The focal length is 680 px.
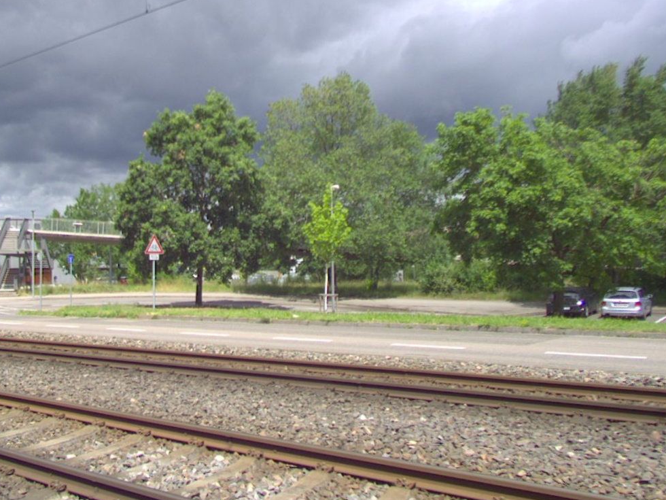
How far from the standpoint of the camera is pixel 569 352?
13.2m

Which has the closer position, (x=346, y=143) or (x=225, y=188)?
(x=225, y=188)

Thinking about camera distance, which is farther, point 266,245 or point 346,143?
point 346,143

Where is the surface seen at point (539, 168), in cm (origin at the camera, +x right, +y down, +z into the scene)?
(576, -226, 2117)

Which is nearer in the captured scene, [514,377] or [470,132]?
[514,377]

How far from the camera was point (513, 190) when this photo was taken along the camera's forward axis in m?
21.6

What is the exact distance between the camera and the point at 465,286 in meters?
45.6

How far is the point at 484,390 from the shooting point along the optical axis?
8.55 meters

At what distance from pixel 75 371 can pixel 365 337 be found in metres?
8.84

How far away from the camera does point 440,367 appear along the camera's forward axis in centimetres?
982

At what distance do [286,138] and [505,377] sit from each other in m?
39.1

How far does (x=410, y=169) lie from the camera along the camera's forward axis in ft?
163

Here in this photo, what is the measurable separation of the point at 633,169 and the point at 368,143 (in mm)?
27355

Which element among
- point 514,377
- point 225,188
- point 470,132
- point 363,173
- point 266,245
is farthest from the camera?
point 363,173

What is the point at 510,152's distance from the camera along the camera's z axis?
22049 mm

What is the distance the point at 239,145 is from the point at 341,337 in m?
23.2

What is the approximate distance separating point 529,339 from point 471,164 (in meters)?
9.32

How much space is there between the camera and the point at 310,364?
1001cm

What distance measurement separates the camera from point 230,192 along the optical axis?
35691mm

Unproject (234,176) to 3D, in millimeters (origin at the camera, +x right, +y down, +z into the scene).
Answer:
(-5127, -3722, 35076)

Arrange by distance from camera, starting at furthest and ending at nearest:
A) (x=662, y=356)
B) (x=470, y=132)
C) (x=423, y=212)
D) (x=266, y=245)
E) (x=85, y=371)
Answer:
(x=423, y=212), (x=266, y=245), (x=470, y=132), (x=662, y=356), (x=85, y=371)

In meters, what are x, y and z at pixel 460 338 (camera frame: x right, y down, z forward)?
(2.86, 2.00, 16.58)

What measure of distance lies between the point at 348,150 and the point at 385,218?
512 centimetres
